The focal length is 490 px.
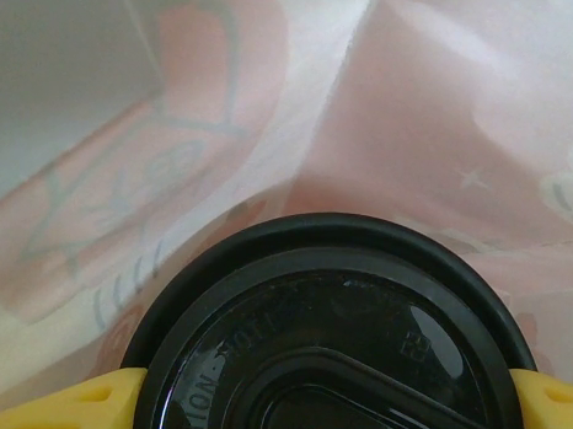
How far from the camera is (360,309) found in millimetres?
88

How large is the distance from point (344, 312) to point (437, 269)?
0.023 m

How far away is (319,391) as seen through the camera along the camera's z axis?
0.086 meters

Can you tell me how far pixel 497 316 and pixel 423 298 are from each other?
1.9 cm

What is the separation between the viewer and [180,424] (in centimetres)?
8.4

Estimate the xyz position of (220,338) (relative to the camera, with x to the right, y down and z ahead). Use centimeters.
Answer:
(-1.2, 2.2, 8.7)

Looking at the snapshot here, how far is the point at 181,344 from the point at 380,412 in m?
0.037

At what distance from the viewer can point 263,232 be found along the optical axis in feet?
0.333

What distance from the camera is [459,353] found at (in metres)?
0.085

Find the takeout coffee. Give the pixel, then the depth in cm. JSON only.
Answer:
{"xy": [325, 354], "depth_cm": 8.6}

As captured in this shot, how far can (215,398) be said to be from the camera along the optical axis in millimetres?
85

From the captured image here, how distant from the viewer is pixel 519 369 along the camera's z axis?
0.089 meters

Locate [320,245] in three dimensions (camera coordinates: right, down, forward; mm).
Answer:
(7, 6, 101)

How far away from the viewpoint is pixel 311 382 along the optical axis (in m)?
0.085

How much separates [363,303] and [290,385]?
1.9cm
